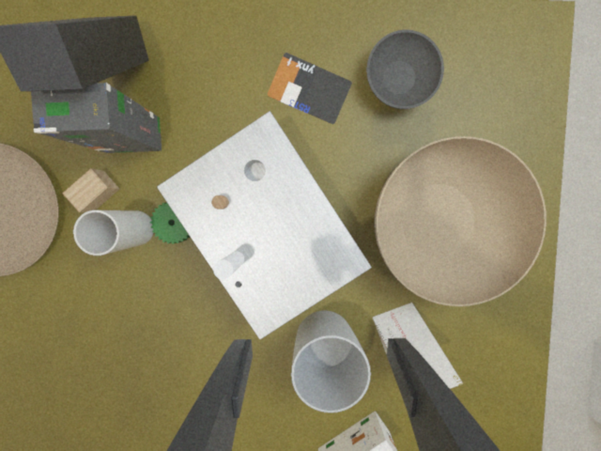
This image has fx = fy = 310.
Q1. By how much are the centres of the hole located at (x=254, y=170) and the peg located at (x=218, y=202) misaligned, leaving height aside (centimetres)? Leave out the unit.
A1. 4

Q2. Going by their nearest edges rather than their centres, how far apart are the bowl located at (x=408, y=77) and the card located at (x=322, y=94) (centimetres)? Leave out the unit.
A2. 2

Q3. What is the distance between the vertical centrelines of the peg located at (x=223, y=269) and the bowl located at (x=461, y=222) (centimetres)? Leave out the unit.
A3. 23

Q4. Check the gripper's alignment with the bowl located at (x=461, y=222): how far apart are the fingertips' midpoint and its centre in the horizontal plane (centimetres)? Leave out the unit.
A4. 16

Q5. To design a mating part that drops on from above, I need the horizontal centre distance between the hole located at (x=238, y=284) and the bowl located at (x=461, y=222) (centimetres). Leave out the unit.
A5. 23

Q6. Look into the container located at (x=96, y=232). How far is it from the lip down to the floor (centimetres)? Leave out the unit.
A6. 7

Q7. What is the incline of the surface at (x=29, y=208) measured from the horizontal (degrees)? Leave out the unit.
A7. 0

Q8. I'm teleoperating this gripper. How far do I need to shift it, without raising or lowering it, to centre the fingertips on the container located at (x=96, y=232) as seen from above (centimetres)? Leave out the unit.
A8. 21

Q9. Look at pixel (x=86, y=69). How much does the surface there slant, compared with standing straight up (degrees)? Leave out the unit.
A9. 0

